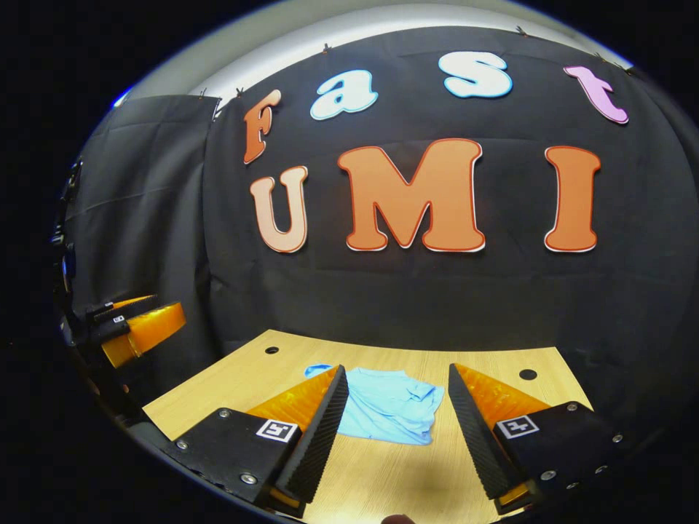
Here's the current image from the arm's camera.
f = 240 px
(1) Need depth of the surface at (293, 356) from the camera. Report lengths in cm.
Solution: 70.7 cm
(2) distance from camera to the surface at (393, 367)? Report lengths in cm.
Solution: 60.1 cm
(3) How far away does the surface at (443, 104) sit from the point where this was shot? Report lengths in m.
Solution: 0.429 m
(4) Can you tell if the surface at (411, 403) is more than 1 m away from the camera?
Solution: No
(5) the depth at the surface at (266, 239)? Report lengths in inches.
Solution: 30.3 in
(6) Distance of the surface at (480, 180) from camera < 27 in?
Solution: Yes
